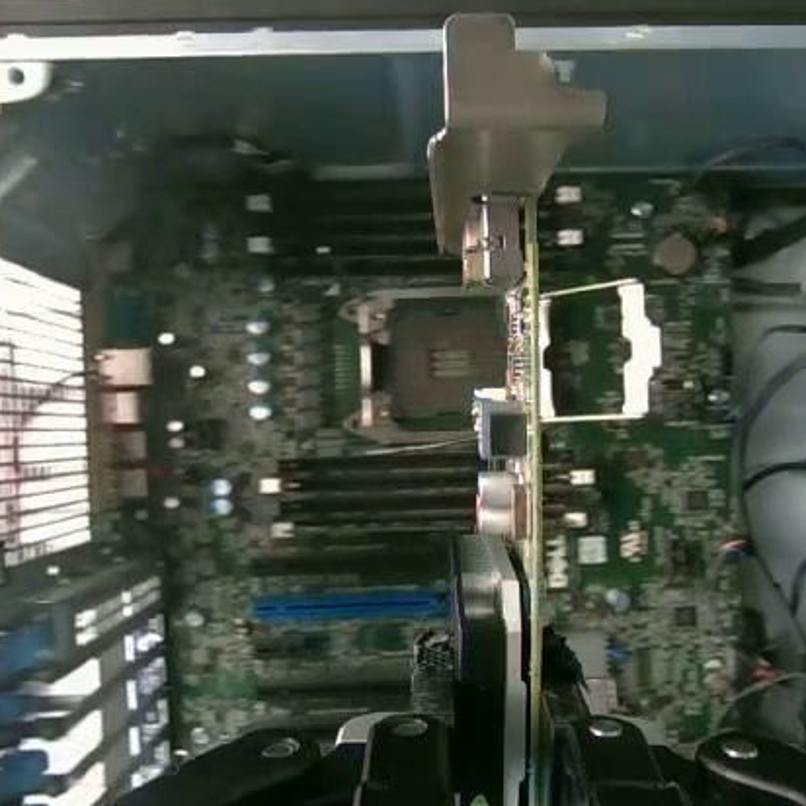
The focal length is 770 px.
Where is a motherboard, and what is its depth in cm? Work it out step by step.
Pixel: (328, 352)
Edges: (148, 461), (727, 449)
Size in pixels = √((727 − 148)² + (461 − 449)²) = 579 px
True size ≈ 28.5 cm
Depth = focal length × true size ÷ size in pixels = 770 × 28.5 ÷ 579 = 37.9 cm
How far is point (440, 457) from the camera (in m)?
0.378
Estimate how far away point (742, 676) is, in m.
0.385
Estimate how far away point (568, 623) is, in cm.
38.4
